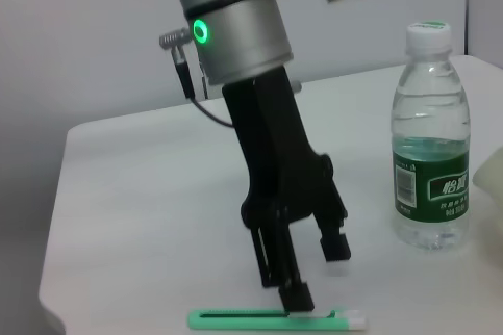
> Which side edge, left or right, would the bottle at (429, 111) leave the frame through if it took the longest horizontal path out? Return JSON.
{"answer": "left"}
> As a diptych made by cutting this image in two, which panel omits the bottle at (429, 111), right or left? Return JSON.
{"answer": "left"}
